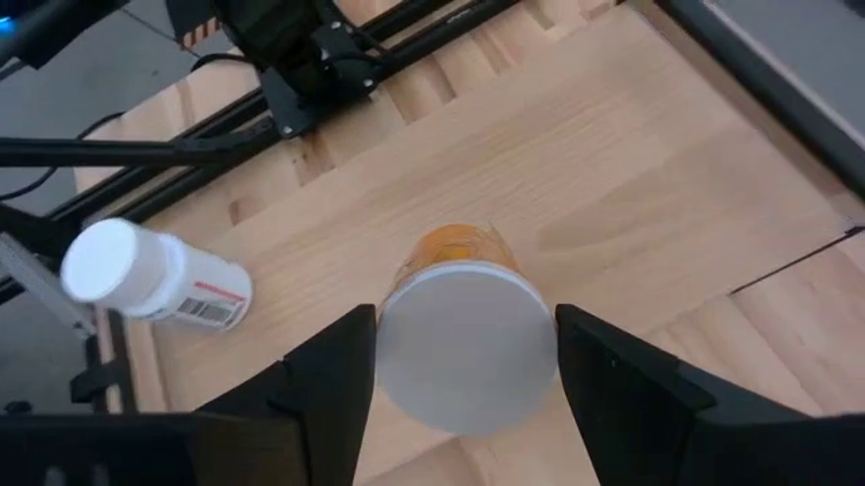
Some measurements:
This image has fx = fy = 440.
Check the distance from my fingertips to the orange white-capped bottle located at (465, 343). I need it in millimeters. 6mm
